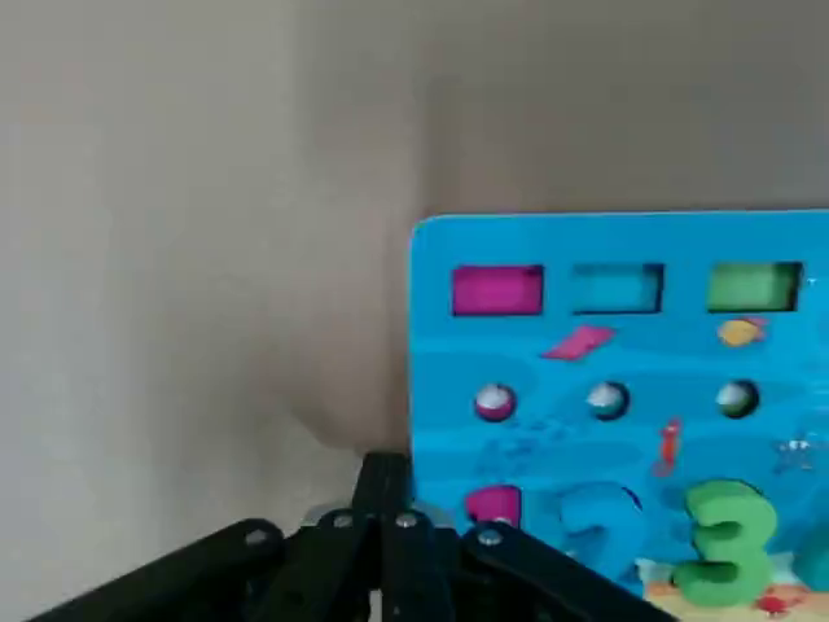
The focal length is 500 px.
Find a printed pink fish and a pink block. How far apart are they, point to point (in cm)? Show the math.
Printed pink fish: pixel (586, 337), depth ≈ 13.6 cm
Pink block: pixel (501, 290), depth ≈ 13.5 cm
Difference across the image ≈ 2.6 cm
Depth difference = 13.6 − 13.5 = 0.1 cm
Straight-line distance = √(difference across the image² + depth difference²) = √(2.6² + 0.1²) = 2.6 cm
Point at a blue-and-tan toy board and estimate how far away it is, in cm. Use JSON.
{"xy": [619, 372], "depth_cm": 13.8}
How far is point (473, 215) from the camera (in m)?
0.14
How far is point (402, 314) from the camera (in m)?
0.14
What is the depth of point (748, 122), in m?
0.13
